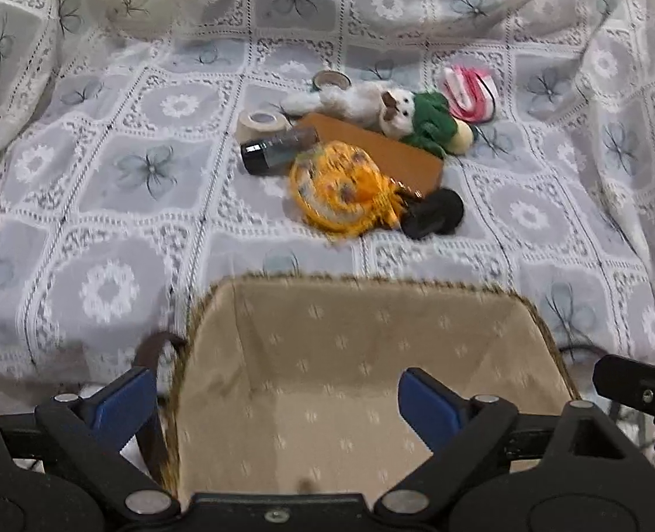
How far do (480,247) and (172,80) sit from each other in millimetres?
398

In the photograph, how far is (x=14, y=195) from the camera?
310 mm

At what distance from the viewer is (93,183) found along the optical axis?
0.33 meters

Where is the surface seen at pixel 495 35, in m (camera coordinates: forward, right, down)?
(0.523, 0.245, -0.322)

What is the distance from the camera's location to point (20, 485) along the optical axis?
5.0 cm

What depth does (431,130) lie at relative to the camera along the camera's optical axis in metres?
0.41

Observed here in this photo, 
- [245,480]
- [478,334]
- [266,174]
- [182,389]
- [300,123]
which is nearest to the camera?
[182,389]

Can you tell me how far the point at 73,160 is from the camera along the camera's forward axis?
0.34 metres

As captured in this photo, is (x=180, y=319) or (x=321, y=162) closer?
(x=180, y=319)

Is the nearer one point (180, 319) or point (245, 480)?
point (245, 480)

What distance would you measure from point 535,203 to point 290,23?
1.239 feet

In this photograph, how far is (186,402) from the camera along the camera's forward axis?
19.7cm

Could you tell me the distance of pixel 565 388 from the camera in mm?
243

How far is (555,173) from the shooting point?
469 millimetres

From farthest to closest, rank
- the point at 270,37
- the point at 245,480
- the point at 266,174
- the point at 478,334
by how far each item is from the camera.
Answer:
the point at 270,37
the point at 266,174
the point at 478,334
the point at 245,480

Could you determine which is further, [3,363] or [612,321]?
[612,321]

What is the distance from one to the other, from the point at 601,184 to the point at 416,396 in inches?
18.36

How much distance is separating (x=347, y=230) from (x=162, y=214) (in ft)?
0.47

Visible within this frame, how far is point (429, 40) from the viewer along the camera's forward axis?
53.0 centimetres

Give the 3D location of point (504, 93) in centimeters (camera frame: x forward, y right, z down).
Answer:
(55.0, 25.6, -24.3)

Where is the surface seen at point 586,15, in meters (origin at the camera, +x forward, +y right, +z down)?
(0.460, 0.377, -0.349)

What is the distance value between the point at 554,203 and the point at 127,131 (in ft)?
1.48

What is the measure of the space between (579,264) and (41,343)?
45.1 centimetres
